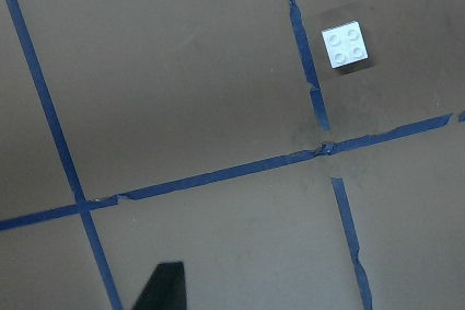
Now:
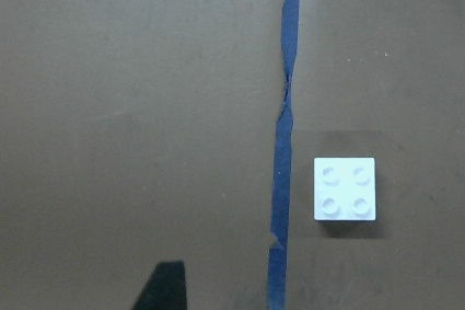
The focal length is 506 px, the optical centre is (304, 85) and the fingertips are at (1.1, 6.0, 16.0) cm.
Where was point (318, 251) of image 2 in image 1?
[339, 84]
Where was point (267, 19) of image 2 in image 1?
out of view
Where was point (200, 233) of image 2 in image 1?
[266, 96]
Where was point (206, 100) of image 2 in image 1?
[240, 15]
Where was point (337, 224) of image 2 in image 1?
[346, 66]
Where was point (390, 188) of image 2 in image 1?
[371, 35]
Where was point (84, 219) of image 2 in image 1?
[192, 110]
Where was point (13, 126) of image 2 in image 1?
[122, 69]
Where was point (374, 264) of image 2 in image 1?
[373, 81]
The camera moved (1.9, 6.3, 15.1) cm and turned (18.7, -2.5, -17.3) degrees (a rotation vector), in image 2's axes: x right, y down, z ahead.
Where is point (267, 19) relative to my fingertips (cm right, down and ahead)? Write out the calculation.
Same point in image 1: out of view, so can't triangulate
Depth ≈ 30.4 cm
Right of the camera = (x − centre x) × depth / focal length = (267 − 304) × 30.4 / 506 = -2.2 cm
Down from the camera = (y − centre y) × depth / focal length = (19 − 85) × 30.4 / 506 = -4.0 cm
Offset = (right, down, depth) − fingertips = (-2.2, -4.0, 30.4) − (1.1, 6.0, 16.0) = (-3.3, -10.0, 14.4) cm
Between the fingers? no
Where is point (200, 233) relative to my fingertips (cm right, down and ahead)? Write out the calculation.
Same point in image 1: (266, 96)
Lens distortion: small
With the camera's turn undone = (266, 96) rotated by (-18.7, 2.5, 17.3) degrees = (259, 256)
Shift in x = 259 − 200 = 59 px
Pixels from centre = 259 − 304 = -45 px
Depth = (focal length × move right − pixels from centre × move ahead) / shift = (506 × 1.9 − (-45) × 15.1) / 59 = (961.4 − (-679.5)) / 59 = 1640.9 / 59 = 27.8 cm
Right of the camera = (x − centre x) × depth / focal length = (200 − 304) × 27.8 / 506 = -5.7 cm
Down from the camera = (y − centre y) × depth / focal length = (233 − 85) × 27.8 / 506 = 8.1 cm
Offset = (right, down, depth) − fingertips = (-5.7, 8.1, 27.8) − (1.1, 6.0, 16.0) = (-6.8, 2.1, 11.8) cm
Between the fingers? no
